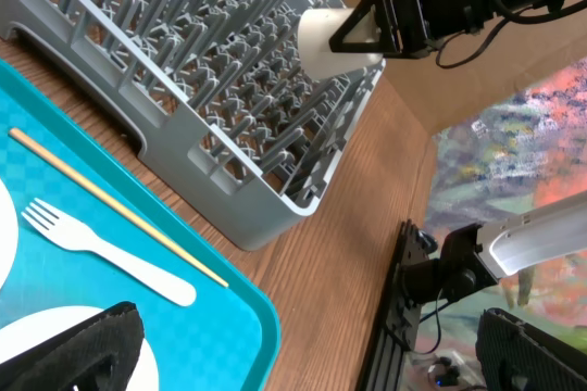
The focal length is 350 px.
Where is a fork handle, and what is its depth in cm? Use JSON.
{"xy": [177, 291], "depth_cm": 33.8}
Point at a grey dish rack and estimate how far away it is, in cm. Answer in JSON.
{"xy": [185, 64], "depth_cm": 45.1}
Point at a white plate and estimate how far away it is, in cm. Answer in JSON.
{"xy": [42, 325], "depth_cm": 23.4}
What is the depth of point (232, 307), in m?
0.38
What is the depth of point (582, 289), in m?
1.05
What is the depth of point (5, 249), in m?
0.25
